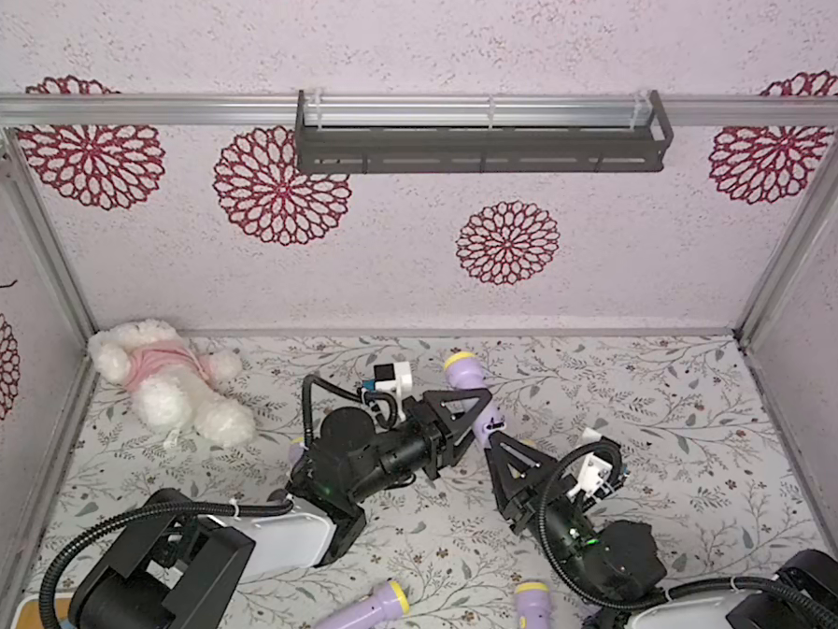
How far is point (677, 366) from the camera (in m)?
1.20
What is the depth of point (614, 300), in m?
1.24
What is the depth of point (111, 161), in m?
1.02
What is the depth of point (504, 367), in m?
1.20
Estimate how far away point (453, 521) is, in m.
1.00
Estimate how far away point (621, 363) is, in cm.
119.9
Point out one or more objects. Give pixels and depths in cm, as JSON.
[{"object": "white plush teddy bear", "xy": [173, 386], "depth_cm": 93.2}, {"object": "purple flashlight", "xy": [532, 599], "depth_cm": 88.9}, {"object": "purple flashlight", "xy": [390, 599], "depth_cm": 88.6}]
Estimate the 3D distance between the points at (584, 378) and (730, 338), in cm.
29.7
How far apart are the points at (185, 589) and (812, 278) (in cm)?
107.9
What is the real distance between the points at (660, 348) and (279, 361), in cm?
66.8
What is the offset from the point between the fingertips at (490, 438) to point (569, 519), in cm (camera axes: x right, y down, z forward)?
7.6, 8.2, -6.0
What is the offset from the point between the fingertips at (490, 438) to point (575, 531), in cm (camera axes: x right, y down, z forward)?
8.1, 9.4, -6.5
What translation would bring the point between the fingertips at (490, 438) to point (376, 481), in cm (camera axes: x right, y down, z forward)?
-12.9, 4.6, -3.1
